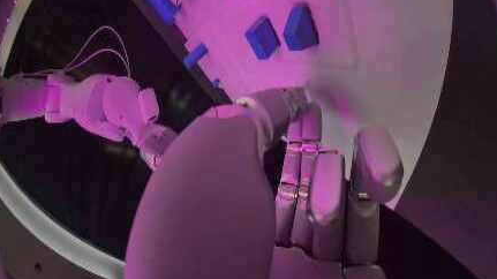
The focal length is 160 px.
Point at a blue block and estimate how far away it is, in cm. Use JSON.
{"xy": [262, 38], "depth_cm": 10.1}
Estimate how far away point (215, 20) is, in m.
0.155
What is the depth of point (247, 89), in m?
0.251
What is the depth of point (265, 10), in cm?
9.5
